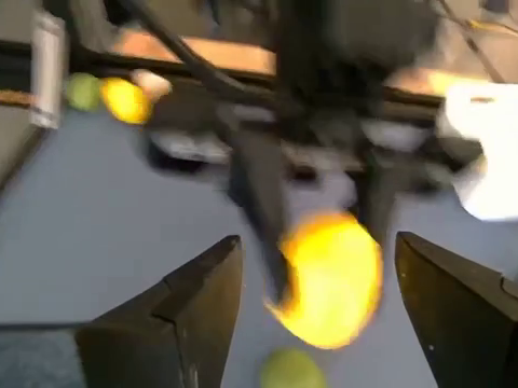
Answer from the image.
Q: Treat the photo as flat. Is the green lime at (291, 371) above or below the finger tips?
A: below
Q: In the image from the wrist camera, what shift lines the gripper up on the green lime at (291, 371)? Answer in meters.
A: 0.001 left, then 0.176 down
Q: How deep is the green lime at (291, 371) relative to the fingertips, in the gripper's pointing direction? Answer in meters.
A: 0.118
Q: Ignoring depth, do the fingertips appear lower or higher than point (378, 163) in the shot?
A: lower
